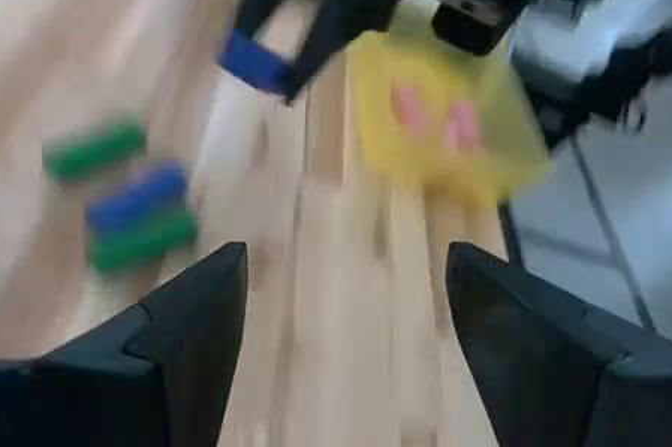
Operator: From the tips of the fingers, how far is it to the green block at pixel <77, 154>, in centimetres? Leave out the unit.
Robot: 29.4
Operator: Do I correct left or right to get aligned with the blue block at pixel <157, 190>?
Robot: left
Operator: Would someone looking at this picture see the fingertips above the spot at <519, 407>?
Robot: yes
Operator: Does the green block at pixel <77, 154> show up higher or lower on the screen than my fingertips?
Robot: higher
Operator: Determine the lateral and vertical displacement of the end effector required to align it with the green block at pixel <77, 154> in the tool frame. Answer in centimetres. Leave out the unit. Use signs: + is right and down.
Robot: -17.5, 4.3
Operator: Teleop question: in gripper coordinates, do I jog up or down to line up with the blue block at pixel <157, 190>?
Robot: down
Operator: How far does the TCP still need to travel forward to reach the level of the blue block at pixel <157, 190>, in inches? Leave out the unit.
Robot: 9.1
